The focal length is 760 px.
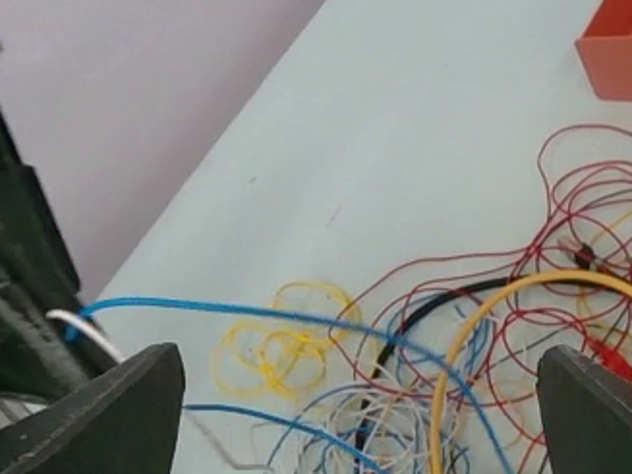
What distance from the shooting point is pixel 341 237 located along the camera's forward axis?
2.259ft

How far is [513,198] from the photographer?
60.4 cm

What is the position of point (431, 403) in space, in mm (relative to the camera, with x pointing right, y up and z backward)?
(82, -118, -528)

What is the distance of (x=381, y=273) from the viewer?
0.64 m

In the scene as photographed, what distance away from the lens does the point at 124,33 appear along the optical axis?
2.773ft

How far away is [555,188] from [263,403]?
292mm

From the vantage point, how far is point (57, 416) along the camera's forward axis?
10.4cm

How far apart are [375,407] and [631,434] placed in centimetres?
46.8

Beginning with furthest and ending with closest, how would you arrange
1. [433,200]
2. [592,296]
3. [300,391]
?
[433,200] > [300,391] > [592,296]

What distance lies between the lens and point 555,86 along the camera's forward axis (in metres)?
0.65

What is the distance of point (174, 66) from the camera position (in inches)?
35.18

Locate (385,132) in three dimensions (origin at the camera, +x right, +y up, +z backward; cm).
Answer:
(6.9, 10.1, -74.0)

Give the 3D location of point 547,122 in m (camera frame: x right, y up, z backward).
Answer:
(0.196, 0.096, -0.631)

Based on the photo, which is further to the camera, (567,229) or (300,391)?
(300,391)

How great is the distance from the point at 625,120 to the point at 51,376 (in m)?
0.51

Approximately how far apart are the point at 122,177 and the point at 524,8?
47.5 cm

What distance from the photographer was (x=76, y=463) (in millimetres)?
97

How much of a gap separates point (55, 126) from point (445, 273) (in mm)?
461

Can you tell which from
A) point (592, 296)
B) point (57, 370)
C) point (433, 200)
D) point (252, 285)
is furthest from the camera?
point (252, 285)

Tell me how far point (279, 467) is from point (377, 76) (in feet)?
1.39

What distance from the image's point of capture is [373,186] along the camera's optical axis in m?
0.70

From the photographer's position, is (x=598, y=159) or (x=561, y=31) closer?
(x=598, y=159)

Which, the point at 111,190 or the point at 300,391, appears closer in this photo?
the point at 300,391
